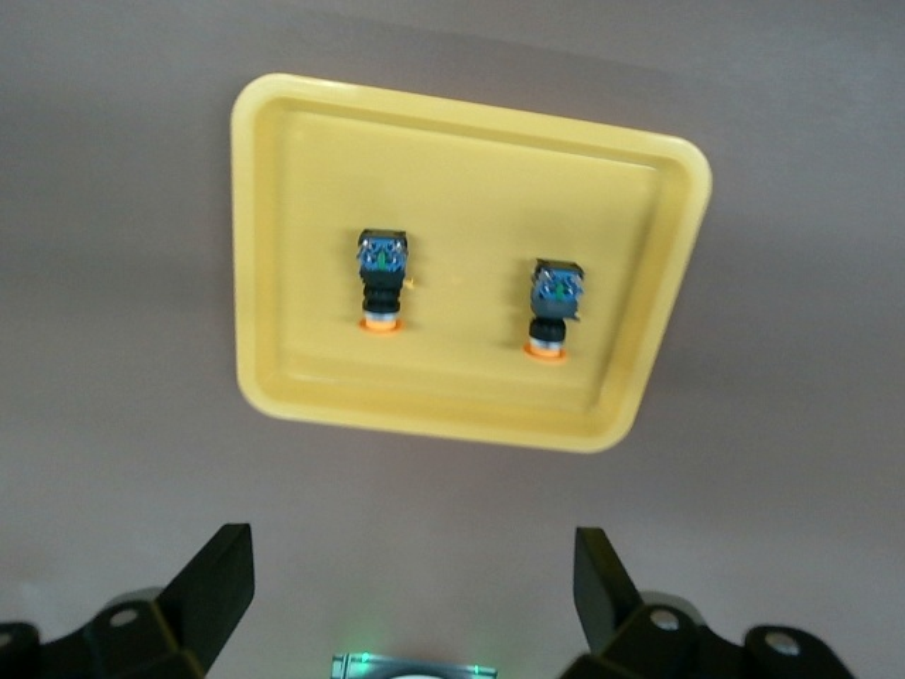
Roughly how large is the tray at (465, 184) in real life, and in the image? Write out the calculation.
Actual span ≈ 33.4 cm
Edges: (234, 239), (673, 305)
Span in pixels = √((673 - 234)² + (305 - 239)²) = 444 px
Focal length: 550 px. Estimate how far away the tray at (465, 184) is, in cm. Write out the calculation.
Depth = focal length × actual span / span in pixels = 550 × 33.4 / 444 = 41.4 cm
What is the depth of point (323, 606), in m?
0.599
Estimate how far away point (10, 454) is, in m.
0.507
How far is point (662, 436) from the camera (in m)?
0.507
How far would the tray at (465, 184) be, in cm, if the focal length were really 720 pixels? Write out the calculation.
Depth = focal length × actual span / span in pixels = 720 × 33.4 / 444 = 54.2 cm
